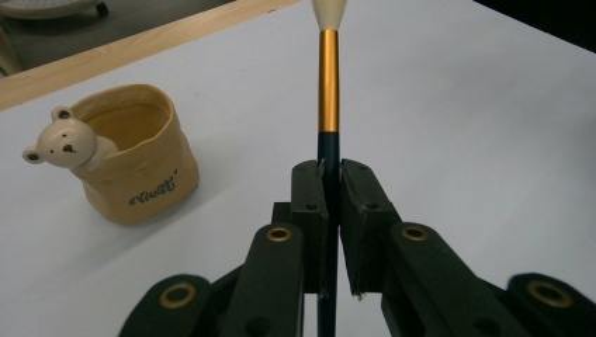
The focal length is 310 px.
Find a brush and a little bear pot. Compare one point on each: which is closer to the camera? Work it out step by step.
Brush: at (326, 84), depth: about 9.0 cm
Little bear pot: at (131, 157), depth: about 19.1 cm
Depths: 9.0 < 19.1
Closer: brush
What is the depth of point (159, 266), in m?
0.22
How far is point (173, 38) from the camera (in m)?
0.43
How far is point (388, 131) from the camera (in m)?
0.31
